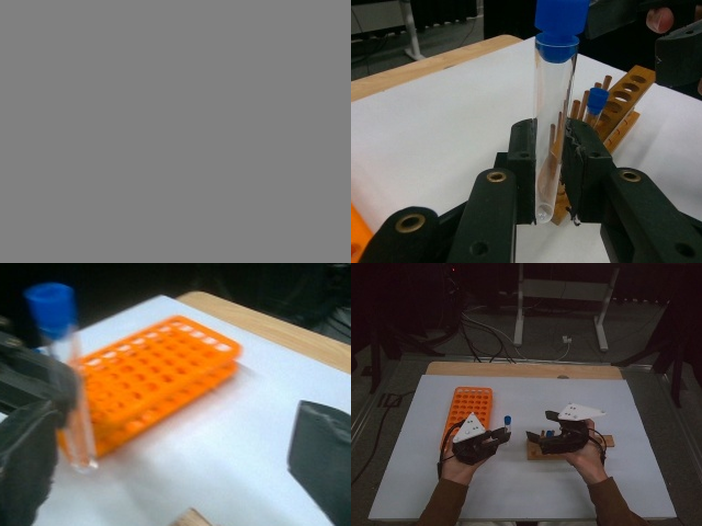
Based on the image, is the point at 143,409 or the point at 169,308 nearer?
the point at 143,409

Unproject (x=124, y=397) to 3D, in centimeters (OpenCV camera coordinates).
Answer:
(-5.5, 0.4, 31.1)

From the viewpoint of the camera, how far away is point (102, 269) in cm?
115.2

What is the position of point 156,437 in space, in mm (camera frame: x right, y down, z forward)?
(-21, 48, 330)

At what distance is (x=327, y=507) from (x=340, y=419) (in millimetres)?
23

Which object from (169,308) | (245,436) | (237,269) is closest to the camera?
(245,436)

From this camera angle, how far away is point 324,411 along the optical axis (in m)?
0.083

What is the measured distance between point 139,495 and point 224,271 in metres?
1.505

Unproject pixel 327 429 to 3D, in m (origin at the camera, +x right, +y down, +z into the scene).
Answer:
(0.038, 0.009, 0.079)

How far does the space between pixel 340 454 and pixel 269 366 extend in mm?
360

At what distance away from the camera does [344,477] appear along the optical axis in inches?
2.92

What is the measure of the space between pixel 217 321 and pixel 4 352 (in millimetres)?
412

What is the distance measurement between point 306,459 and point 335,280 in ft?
6.041

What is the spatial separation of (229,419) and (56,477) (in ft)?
0.652

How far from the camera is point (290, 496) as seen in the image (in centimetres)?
27.6

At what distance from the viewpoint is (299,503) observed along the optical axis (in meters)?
0.271

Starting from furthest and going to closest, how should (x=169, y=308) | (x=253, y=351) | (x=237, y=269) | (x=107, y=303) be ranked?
(x=237, y=269)
(x=107, y=303)
(x=169, y=308)
(x=253, y=351)

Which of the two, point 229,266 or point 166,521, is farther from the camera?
point 229,266

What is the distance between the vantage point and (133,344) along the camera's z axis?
1.278 feet

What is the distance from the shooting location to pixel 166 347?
382mm

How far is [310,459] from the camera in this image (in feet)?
0.278

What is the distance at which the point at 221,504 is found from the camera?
10.67 inches

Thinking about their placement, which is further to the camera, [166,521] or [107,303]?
[107,303]
